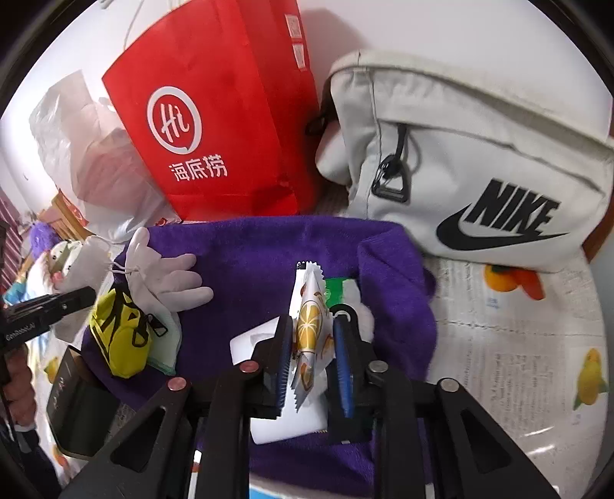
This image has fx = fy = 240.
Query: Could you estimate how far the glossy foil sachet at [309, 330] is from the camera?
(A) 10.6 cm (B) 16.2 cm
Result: A
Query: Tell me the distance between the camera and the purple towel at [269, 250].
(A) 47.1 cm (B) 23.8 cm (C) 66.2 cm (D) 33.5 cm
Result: B
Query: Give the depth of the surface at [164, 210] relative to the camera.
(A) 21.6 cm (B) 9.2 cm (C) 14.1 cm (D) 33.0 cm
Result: D
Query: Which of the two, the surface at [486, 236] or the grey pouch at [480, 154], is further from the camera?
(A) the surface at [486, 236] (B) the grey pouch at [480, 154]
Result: A
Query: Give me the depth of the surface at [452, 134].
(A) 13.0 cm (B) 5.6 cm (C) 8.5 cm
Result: A
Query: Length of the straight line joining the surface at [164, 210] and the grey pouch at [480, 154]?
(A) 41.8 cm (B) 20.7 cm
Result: A
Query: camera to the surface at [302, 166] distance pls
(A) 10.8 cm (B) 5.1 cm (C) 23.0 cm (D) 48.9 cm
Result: C
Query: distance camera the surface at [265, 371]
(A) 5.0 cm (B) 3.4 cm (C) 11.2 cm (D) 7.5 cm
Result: D
